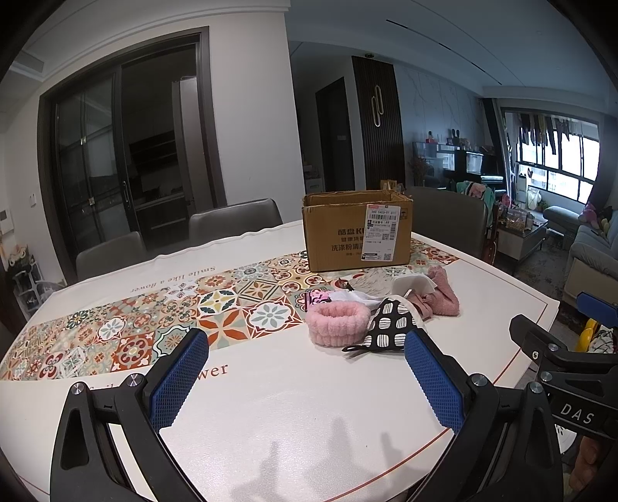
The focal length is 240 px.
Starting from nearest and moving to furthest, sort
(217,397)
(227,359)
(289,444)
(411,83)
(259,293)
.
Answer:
(289,444)
(217,397)
(227,359)
(259,293)
(411,83)

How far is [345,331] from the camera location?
11.88 inches

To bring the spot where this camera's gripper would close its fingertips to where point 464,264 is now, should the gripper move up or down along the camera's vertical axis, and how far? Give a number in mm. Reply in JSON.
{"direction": "up", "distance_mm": 30}

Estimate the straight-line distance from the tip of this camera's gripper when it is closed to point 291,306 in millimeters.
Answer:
303

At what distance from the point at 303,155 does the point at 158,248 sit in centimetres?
300.6

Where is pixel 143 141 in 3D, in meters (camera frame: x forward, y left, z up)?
(2.669, 2.492, 1.866)

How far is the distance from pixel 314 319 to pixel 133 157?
3.99 meters

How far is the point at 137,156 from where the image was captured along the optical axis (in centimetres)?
273.0

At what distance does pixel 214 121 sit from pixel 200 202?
0.63 metres

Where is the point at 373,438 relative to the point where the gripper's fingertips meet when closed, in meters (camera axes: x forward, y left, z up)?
(0.059, -0.070, -0.147)

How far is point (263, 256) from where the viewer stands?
2.157 ft

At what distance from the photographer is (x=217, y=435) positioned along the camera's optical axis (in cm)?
20.3

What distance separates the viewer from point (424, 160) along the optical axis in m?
2.80

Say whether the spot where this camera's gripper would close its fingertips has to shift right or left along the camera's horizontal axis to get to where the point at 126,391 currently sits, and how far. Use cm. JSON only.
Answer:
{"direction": "left", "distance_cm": 6.1}

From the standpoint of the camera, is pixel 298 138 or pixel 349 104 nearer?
pixel 298 138

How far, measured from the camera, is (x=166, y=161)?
117.30 inches

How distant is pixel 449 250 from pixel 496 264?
188.3 centimetres

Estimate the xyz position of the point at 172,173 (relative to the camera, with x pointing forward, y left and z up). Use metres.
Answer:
(3.099, 2.082, 1.393)

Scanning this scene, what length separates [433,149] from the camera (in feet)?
9.35

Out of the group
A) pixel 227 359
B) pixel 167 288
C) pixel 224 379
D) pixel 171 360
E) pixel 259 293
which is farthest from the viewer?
pixel 167 288

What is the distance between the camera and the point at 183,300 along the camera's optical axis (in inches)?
18.89

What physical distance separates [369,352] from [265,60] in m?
1.89

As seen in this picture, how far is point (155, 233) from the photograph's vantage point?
3057 millimetres

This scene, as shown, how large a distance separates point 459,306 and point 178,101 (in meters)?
2.09

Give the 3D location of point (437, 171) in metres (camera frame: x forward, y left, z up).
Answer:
(3.015, -1.998, 1.390)

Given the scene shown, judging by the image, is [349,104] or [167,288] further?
[349,104]

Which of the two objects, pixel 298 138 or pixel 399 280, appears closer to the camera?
pixel 399 280
